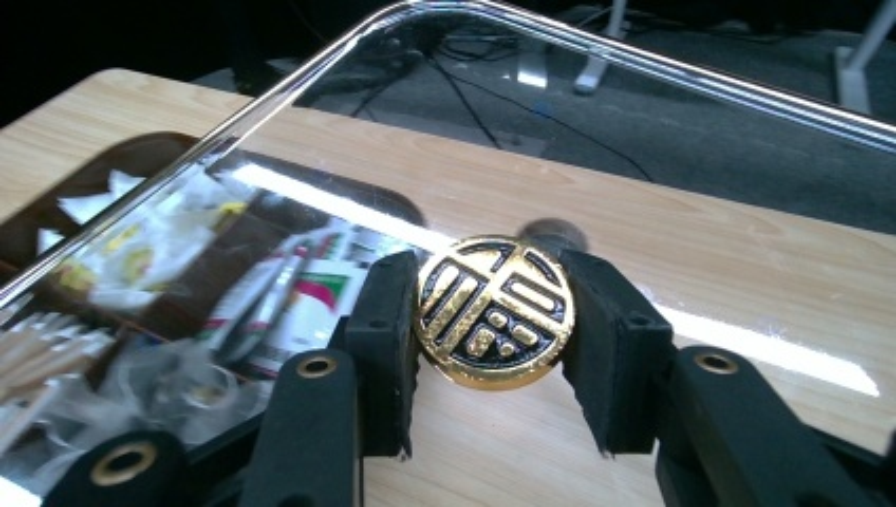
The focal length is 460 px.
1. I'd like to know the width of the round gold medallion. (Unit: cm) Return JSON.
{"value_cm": 2.9}
